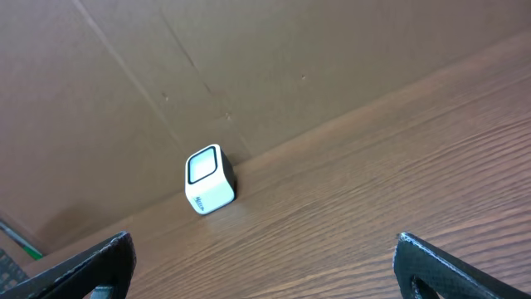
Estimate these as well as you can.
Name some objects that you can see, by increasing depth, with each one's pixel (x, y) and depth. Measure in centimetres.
1. white cube device: [210, 178], 52.5 cm
2. green pen: [31, 251], 87.6 cm

